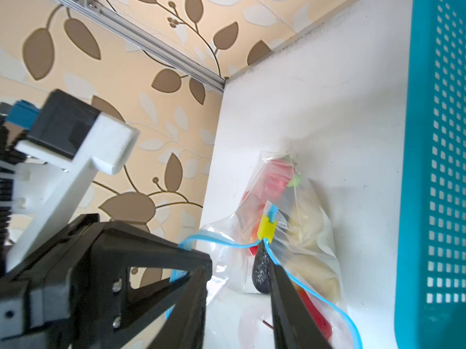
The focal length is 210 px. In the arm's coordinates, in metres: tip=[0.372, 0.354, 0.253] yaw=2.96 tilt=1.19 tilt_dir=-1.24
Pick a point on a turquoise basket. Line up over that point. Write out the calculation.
Turquoise basket: at (461, 265)
Going straight down, the gripper lands at: (403, 272)
Gap right in the image ≈ 0.054 m
Gap up in the image ≈ 0.005 m
Image right, in the arm's axes = (cos(yaw), sin(yaw)) = (cos(2.96), sin(2.96)) = (-0.984, 0.181)
Image up, in the arm's axes = (-sin(yaw), cos(yaw)) = (-0.181, -0.984)
Move = gap right × image right + gap up × image up = 0.054 × (-0.984, 0.181) + 0.005 × (-0.181, -0.984) = (-0.054, 0.005) m
New position = tip + move = (0.372, 0.354) + (-0.054, 0.005) = (0.318, 0.359) m
Length of the move = √((-0.054)² + 0.005²) = 0.054 m
Lined up already (within 0.02 m)? 0.054 ≥ 0.02, so no
